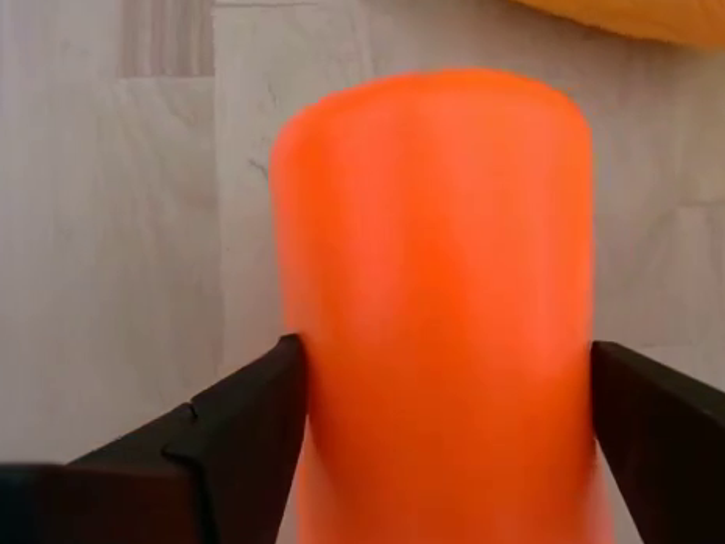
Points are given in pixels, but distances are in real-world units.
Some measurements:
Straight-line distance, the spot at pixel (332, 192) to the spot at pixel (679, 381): 0.066m.
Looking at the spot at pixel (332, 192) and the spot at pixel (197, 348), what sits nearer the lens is the spot at pixel (332, 192).
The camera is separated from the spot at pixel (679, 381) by 0.078m.
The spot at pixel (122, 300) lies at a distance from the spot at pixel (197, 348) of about 0.018m.
